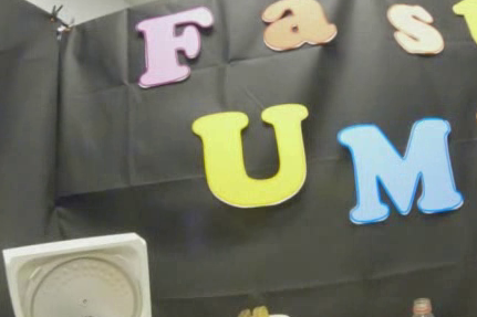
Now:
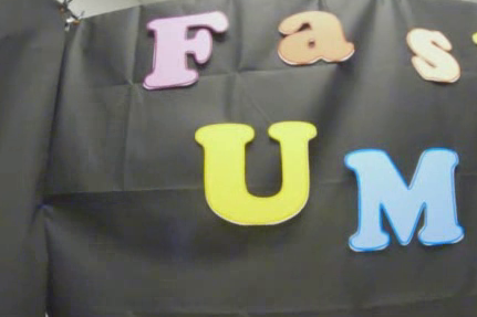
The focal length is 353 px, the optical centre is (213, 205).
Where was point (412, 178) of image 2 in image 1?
[406, 149]
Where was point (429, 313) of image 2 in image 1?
[437, 280]
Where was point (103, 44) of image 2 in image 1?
[96, 49]
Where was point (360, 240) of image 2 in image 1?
[360, 213]
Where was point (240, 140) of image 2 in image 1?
[236, 127]
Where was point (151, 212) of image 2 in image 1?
[159, 204]
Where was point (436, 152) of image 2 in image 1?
[427, 123]
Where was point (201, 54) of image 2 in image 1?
[191, 49]
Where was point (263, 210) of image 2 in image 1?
[264, 192]
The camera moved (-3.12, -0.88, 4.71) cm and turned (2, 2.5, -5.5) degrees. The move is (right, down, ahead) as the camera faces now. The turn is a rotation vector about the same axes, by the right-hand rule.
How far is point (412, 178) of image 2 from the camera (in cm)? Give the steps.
Same point in image 1: (406, 149)
Lens distortion: too large to triangulate
Estimated depth ≈ 86.9 cm
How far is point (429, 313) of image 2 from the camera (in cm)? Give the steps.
Same point in image 1: (437, 280)
Lens distortion: too large to triangulate
Estimated depth ≈ 78.5 cm
